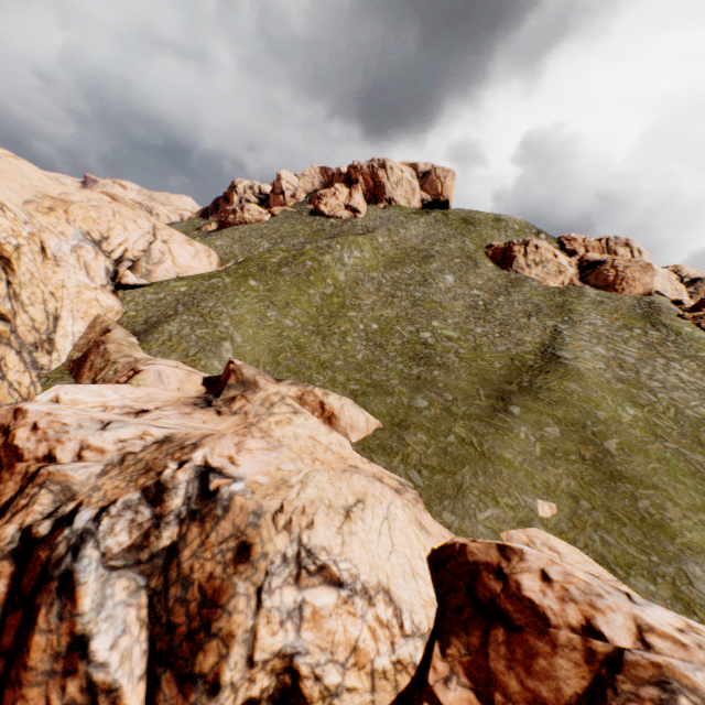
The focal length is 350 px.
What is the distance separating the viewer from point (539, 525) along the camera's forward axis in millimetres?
16766

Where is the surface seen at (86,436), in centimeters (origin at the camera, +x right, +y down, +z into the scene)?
(-936, 297, 1241)

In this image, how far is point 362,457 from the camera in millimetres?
20656

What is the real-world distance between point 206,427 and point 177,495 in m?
7.23

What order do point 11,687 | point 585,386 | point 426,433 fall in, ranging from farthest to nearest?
1. point 585,386
2. point 426,433
3. point 11,687

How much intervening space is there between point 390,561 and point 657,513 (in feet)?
50.9

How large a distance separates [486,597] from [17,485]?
49.3 feet

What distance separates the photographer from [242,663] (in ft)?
26.6

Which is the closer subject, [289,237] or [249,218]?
[289,237]

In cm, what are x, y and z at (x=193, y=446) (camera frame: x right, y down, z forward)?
(-533, 315, 1180)

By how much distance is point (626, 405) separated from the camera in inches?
1028

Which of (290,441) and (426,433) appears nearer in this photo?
(290,441)

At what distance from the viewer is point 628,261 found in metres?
52.3

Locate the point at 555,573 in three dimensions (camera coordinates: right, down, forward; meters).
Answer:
(5.71, 6.21, 9.91)

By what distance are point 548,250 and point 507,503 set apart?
5420 centimetres

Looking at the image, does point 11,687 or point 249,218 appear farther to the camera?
point 249,218

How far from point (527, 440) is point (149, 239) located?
40980 millimetres

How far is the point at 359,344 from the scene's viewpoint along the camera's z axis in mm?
35688

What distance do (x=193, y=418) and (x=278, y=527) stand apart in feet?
38.1

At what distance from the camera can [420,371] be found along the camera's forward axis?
102ft

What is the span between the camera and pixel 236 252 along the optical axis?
63.1m

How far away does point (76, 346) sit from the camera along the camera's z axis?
2800 centimetres

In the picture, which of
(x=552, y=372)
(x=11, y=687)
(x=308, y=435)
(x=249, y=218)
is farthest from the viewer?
(x=249, y=218)
